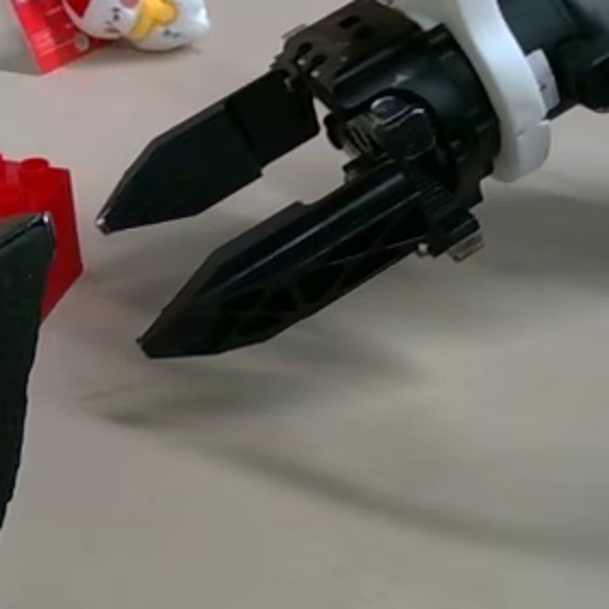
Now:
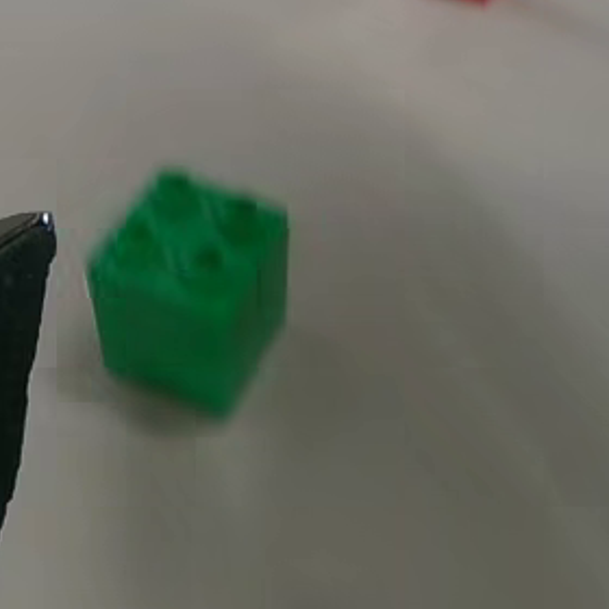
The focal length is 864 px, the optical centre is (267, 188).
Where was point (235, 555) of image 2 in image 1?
out of view
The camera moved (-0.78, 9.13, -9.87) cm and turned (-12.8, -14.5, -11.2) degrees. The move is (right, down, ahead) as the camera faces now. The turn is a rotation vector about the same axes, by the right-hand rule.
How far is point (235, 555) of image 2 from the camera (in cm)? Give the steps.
In image 1: out of view, so can't triangulate
Estimated depth ≈ 16.6 cm
